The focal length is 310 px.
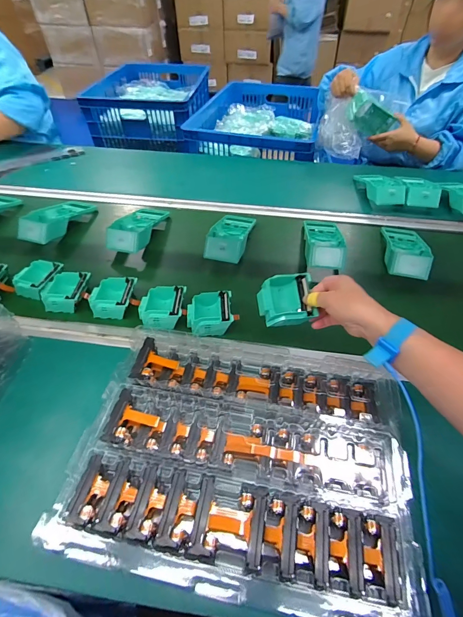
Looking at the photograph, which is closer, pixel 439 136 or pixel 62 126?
pixel 439 136

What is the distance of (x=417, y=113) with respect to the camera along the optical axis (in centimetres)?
108.6

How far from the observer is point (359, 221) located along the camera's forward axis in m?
0.800

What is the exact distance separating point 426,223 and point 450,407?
0.651 m

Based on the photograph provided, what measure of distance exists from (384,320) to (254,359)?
18.5 centimetres

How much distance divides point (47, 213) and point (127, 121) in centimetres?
94.9

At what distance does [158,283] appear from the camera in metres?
0.672

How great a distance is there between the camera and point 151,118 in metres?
1.437

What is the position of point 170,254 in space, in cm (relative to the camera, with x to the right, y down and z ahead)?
(-13.6, -12.1, 70.8)

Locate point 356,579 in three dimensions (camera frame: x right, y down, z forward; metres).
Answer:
(0.119, 0.258, 0.293)

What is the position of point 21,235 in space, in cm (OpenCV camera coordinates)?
(-47.7, -16.5, 72.2)

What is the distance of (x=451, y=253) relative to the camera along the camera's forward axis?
75.4cm

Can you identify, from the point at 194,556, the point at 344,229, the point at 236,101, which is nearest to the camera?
the point at 194,556

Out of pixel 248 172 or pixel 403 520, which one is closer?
pixel 403 520

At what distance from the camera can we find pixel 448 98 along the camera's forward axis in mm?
1005

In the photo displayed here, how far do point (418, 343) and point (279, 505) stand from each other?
239 millimetres

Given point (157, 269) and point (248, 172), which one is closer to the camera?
point (157, 269)

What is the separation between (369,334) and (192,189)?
41.48 inches

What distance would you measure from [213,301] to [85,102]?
1.396 m

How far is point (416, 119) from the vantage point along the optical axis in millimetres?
1092

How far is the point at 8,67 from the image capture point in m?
1.039

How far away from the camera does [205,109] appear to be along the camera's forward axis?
1.359m

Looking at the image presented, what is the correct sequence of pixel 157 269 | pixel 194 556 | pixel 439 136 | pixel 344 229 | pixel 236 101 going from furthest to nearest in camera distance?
pixel 236 101
pixel 439 136
pixel 344 229
pixel 157 269
pixel 194 556
